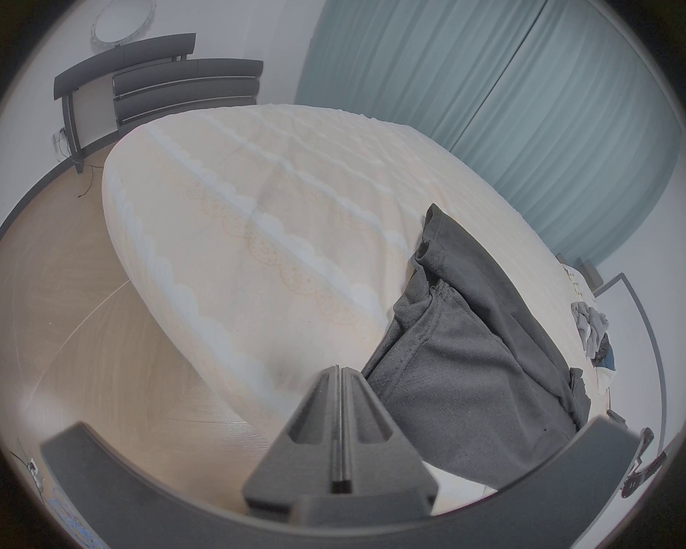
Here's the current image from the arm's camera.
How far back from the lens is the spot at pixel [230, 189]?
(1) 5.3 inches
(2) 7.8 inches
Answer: 1
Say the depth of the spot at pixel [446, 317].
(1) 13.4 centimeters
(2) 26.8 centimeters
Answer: 1
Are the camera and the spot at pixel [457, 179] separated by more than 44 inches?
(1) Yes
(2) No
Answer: 2
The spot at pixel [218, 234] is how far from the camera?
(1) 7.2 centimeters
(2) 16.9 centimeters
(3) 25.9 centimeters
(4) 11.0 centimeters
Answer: 4
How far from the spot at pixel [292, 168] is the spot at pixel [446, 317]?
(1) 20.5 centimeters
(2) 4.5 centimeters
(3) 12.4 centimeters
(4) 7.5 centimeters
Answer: 1
